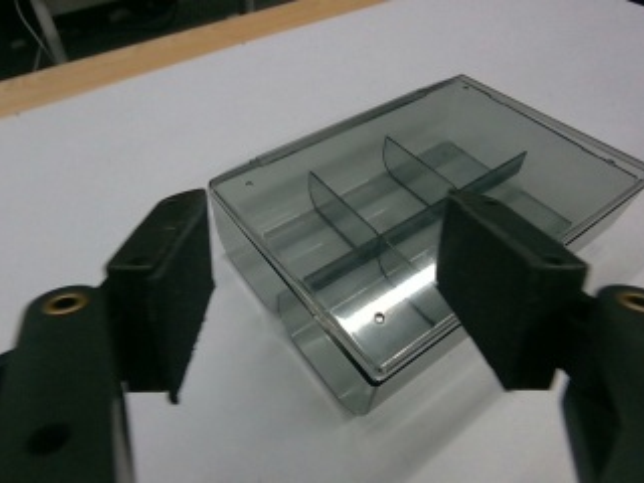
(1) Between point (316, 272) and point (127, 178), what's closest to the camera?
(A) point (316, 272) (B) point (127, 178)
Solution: (A) point (316, 272)
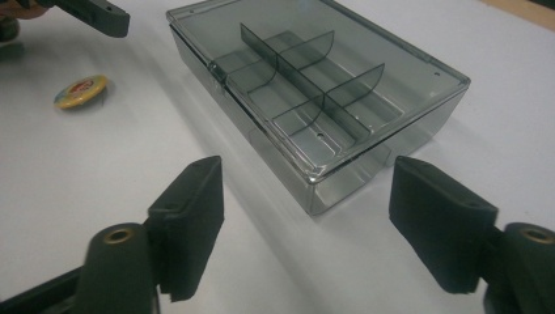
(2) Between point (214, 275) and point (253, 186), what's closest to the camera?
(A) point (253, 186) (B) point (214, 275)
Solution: (B) point (214, 275)
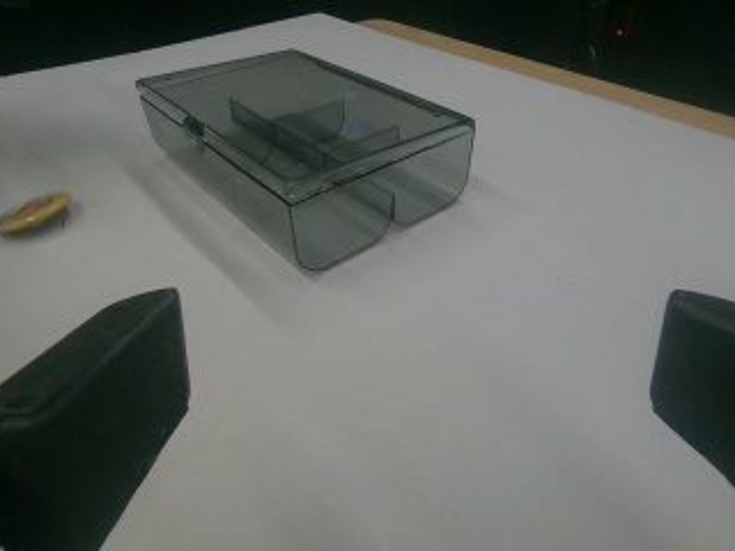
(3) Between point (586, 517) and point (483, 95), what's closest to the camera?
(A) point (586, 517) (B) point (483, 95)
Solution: (A) point (586, 517)
